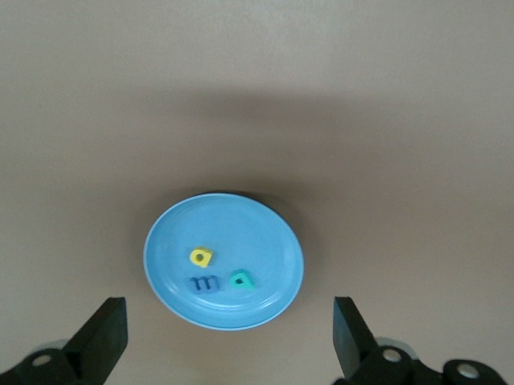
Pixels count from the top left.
- Tell me how wide the blue plate at (252, 277) is.
A) 750 mm
B) 196 mm
C) 1467 mm
D) 384 mm
- B) 196 mm
- Compute the depth of the blue plate at (252, 277) in camera coordinates.
A) 456 mm
B) 864 mm
- A) 456 mm
